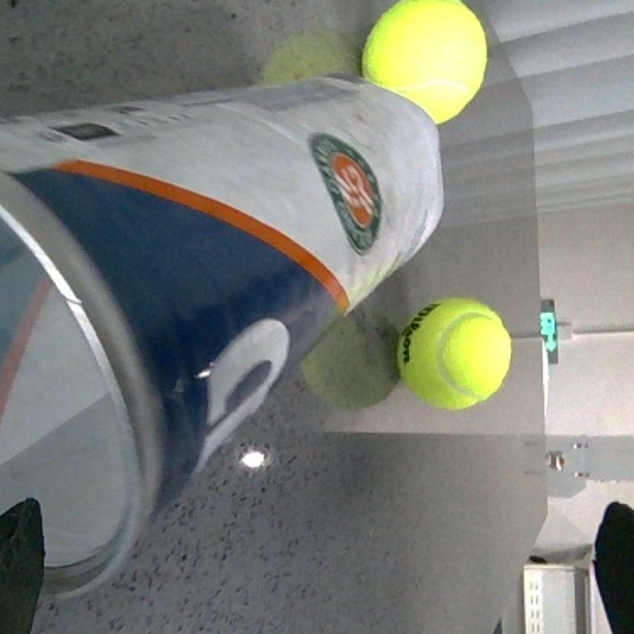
Measure how far the ball at (426, 49) sits above or below the gripper's centerline in the wrist view.
Answer:
Up by 4.8 cm.
quick check: the ball at (426, 49) left or right of the tool tip
Answer:
Right.
What forward advance puts the fingertips level with the ball at (426, 49)?
Answer:
31.1 cm.
